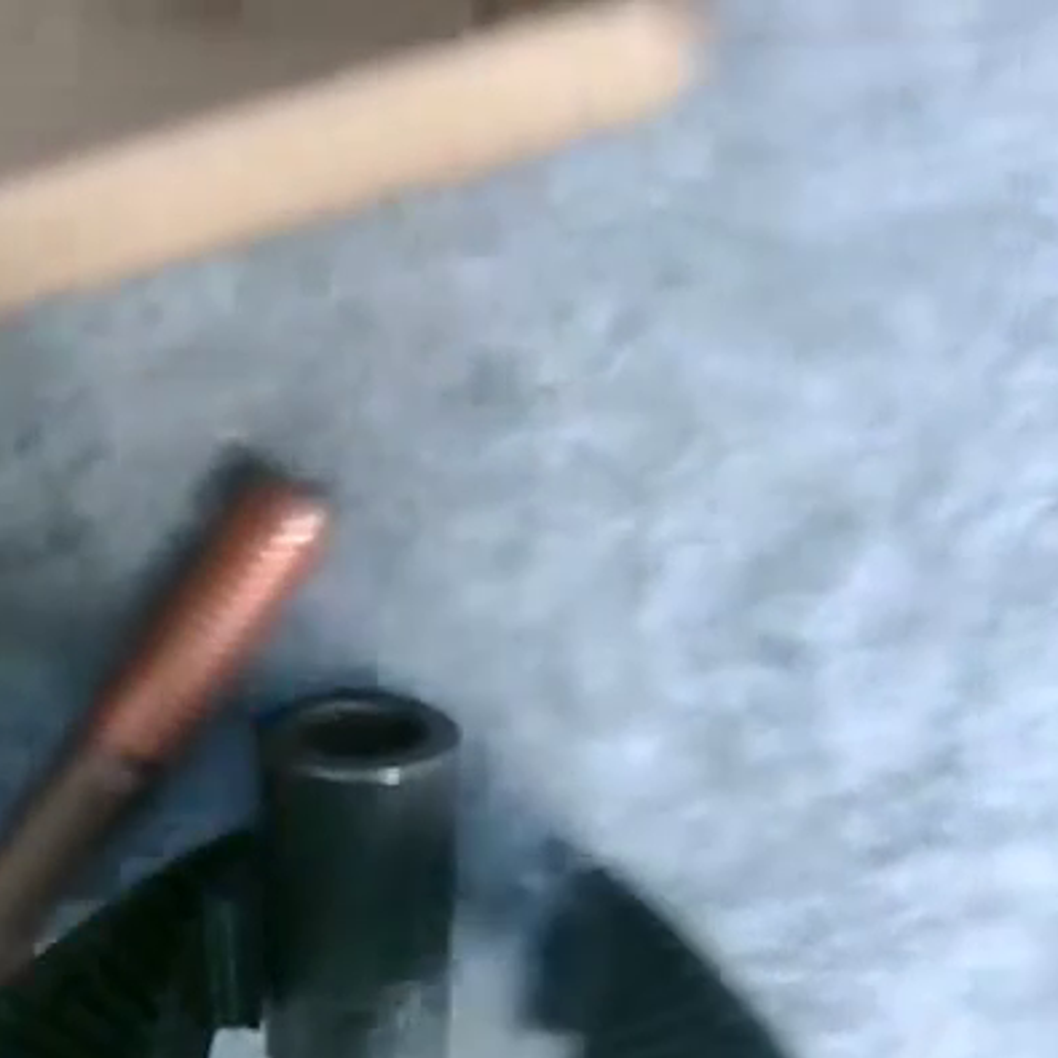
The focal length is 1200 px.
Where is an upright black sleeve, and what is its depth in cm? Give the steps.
Pixel: (354, 925)
Endpoints: (265, 893), (455, 898)
Span in pixels = sqrt((455 - 265)^2 + (898 - 893)^2) = 190 px
Physical span ≈ 1.7 cm
Depth = focal length * physical span / span in pixels = 1200 * 1.7 / 190 = 10.7 cm
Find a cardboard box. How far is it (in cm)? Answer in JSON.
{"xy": [70, 202], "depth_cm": 4.6}
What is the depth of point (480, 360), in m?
0.100
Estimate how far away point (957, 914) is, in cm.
11.9
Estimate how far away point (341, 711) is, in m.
0.110
